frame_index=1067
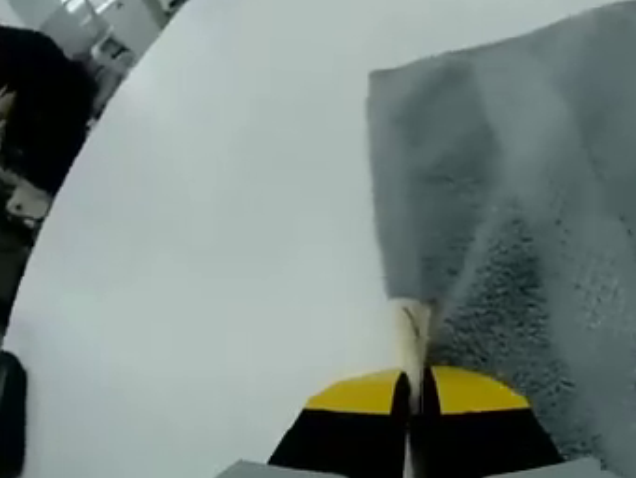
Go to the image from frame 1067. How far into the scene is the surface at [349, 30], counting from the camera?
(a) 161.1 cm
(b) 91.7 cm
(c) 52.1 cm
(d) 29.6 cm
d

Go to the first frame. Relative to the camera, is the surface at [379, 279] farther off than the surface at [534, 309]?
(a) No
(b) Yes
b

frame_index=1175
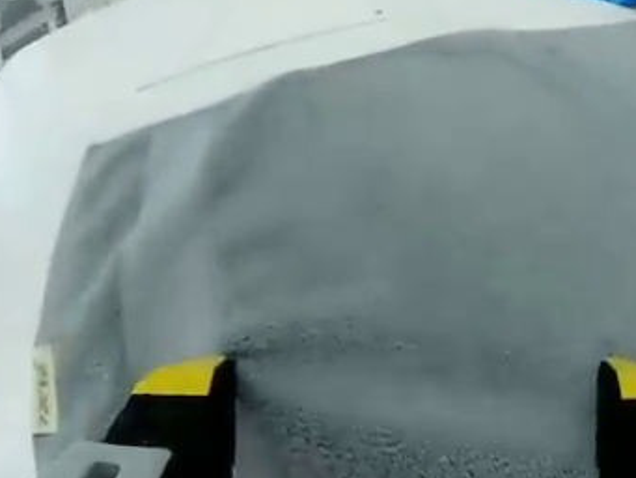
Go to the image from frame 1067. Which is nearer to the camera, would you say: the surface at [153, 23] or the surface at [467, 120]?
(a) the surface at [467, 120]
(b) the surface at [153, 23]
a

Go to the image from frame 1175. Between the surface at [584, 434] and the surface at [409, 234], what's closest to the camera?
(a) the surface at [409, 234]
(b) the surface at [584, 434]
b

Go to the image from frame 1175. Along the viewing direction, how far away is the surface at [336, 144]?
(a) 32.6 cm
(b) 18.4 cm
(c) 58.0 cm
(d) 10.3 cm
b

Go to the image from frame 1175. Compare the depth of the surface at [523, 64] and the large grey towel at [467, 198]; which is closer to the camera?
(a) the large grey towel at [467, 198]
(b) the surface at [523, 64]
a

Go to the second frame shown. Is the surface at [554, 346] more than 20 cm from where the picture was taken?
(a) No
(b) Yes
a

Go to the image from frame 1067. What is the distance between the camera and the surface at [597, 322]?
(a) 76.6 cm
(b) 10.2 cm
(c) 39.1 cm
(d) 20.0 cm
b

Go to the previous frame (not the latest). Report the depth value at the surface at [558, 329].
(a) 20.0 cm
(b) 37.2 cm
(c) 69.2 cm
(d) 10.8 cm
d

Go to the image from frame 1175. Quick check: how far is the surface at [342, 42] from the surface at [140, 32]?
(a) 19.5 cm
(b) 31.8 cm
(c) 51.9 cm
b

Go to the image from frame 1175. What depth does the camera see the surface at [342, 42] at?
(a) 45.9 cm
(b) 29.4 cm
b

